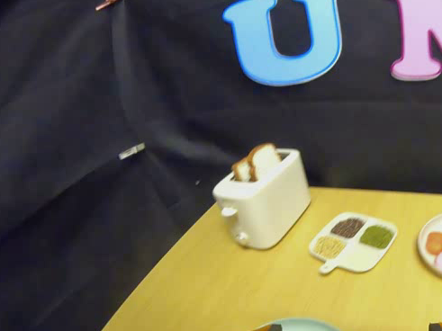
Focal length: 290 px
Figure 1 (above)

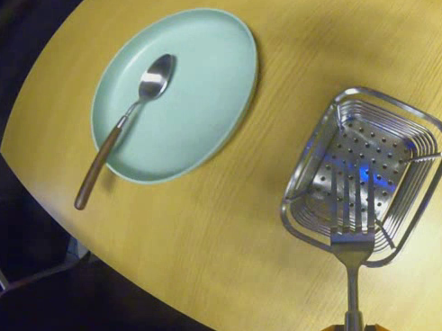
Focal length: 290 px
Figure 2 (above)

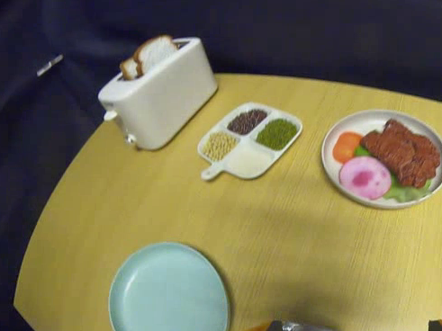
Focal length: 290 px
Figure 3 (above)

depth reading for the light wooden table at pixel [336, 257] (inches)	13.2
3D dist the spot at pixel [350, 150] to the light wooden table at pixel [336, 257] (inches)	7.9
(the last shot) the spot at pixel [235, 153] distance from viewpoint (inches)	20.0
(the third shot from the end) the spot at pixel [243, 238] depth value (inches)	25.3
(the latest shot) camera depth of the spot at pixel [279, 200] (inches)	16.8
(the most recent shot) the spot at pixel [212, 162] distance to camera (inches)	20.0
